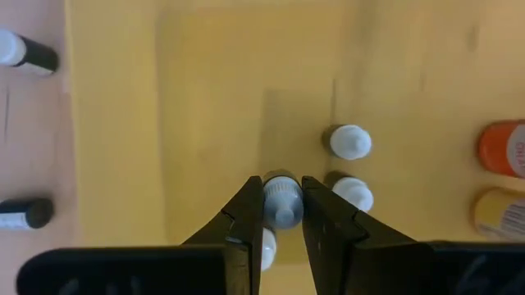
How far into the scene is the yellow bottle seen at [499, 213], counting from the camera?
14.9 cm
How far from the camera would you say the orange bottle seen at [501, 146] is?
14.8 cm
